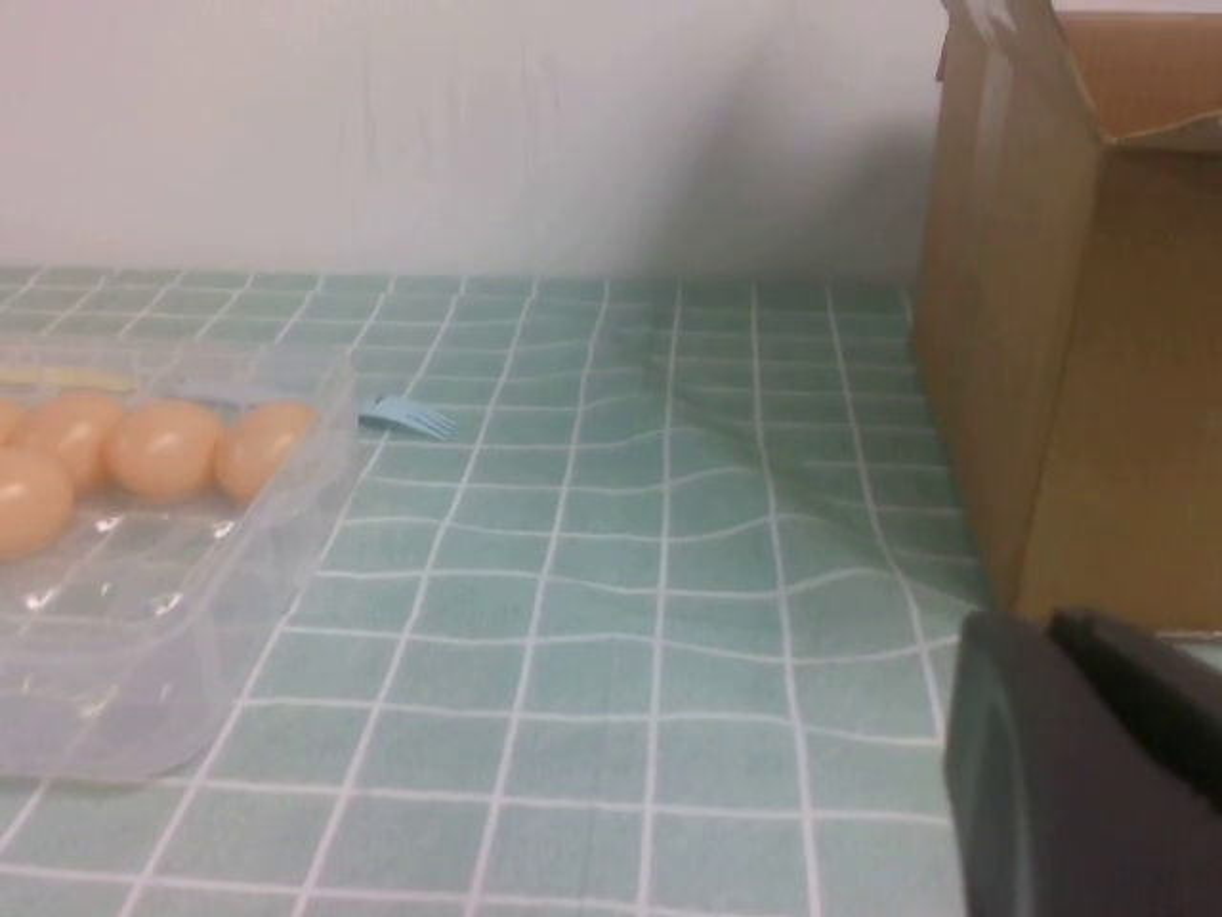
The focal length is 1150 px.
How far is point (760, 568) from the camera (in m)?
0.47
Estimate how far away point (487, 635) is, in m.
0.43
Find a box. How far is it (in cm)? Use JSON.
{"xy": [1066, 325], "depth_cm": 37.7}
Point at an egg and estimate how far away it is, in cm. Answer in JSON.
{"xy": [252, 449], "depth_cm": 49.0}
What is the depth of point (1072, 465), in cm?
39.7
